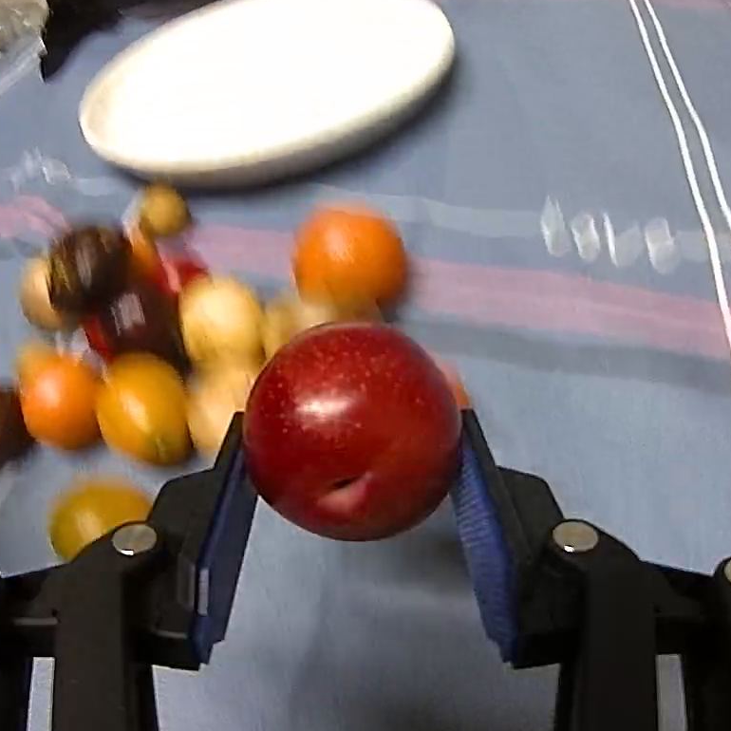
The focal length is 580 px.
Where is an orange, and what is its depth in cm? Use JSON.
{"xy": [346, 257], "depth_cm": 22.2}
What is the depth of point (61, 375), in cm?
20.7
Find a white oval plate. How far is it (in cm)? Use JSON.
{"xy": [257, 86], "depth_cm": 39.3}
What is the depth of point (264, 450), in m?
0.10
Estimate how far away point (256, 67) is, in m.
0.41
